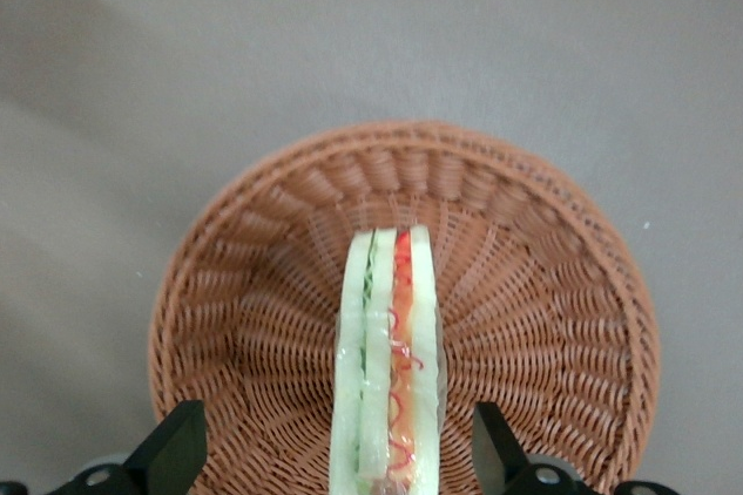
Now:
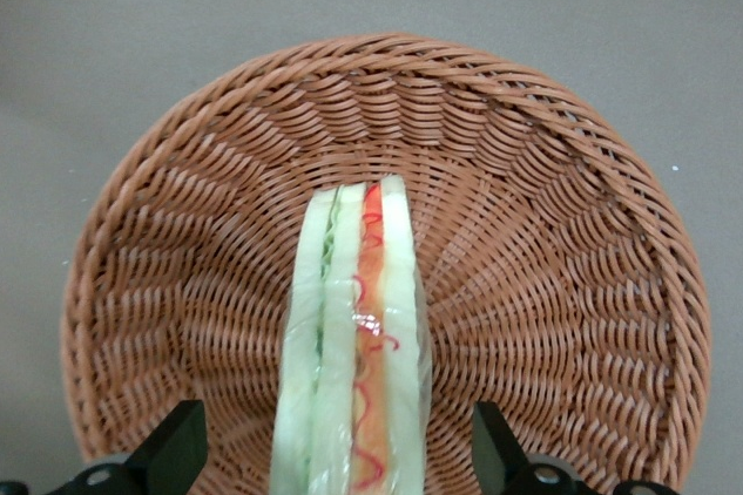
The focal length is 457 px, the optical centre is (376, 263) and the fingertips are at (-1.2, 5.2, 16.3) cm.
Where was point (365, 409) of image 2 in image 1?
[398, 412]
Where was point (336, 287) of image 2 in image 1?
[375, 318]
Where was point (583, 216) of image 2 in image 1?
[568, 265]
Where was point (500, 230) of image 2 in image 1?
[502, 270]
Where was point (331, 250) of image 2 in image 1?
[370, 286]
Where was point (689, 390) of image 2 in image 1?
[640, 407]
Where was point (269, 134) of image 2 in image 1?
[321, 186]
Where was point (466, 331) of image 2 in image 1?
[470, 349]
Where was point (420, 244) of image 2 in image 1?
[438, 279]
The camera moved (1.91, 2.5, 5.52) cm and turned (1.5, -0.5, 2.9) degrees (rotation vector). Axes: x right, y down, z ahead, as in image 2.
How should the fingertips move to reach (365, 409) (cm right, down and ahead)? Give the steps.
In image 1: (398, 412)
Lens distortion: small
With the camera's turn undone = (398, 412) rotated by (-1.5, 0.5, -2.9) degrees = (410, 424)
Parallax in x = 410 − 365 = 45 px
Pixels from centre = 410 − 376 = 34 px
Depth = (focal length × move right − pixels from centre × move ahead) / parallax = (457 × 1.91 − 34 × 5.52) / 45 = (872.87 − 187.68) / 45 = 685.19 / 45 = 15.2 cm
Right of the camera = (x − centre x) × depth / focal length = (365 − 376) × 15.2 / 457 = -0.4 cm
Down from the camera = (y − centre y) × depth / focal length = (409 − 263) × 15.2 / 457 = 4.9 cm
From the fingertips = (right, down, depth) − fingertips = (-0.4, 4.9, 15.2) − (-1.2, 5.2, 16.3) = (0.8, -0.3, -1.1) cm
Is that point where the fingertips would close? yes
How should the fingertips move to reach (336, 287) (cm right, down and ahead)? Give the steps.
In image 1: (375, 318)
Lens distortion: small
With the camera's turn undone = (375, 318) rotated by (-1.5, 0.5, -2.9) degrees = (382, 330)
Parallax in x = 382 − 336 = 46 px
Pixels from centre = 382 − 376 = 6 px
Depth = (focal length × move right − pixels from centre × move ahead) / parallax = (457 × 1.91 − 6 × 5.52) / 46 = (872.87 − 33.12) / 46 = 839.75 / 46 = 18.3 cm
Right of the camera = (x − centre x) × depth / focal length = (336 − 376) × 18.3 / 457 = -1.6 cm
Down from the camera = (y − centre y) × depth / focal length = (287 − 263) × 18.3 / 457 = 1.0 cm
From the fingertips = (right, down, depth) − fingertips = (-1.6, 1.0, 18.3) − (-1.2, 5.2, 16.3) = (-0.4, -4.2, 2.0) cm
Is that point where the fingertips would close? no
